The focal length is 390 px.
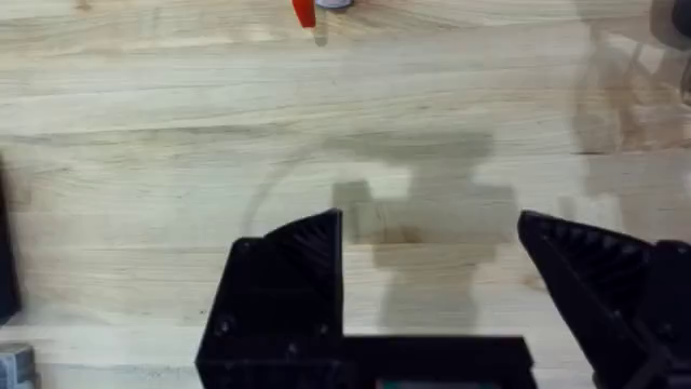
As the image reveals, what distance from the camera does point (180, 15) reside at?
0.45 metres

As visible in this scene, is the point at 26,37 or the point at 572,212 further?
the point at 26,37

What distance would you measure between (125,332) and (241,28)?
37.8 centimetres

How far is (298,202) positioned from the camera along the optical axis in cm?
44.2

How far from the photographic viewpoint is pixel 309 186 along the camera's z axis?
44.1 centimetres

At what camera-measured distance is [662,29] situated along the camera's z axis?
406 mm

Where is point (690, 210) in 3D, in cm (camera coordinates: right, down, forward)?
(35.8, 1.2, 40.4)

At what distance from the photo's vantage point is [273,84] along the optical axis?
44.4cm

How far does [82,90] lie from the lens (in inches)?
18.33

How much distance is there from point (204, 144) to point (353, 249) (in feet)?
0.68

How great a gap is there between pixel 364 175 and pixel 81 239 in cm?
34.3

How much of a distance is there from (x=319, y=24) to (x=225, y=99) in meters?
0.14

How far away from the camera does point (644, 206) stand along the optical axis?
1.340 feet

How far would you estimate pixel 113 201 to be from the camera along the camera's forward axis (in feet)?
1.52

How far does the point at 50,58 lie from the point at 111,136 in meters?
0.12

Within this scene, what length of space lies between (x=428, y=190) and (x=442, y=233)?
49mm

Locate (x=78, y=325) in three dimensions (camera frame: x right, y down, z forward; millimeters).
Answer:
(-315, 151, 468)

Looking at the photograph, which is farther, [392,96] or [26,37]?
[26,37]

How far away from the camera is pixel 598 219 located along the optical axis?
1.352 ft

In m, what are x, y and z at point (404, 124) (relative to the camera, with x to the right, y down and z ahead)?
(0.068, -0.081, 0.431)
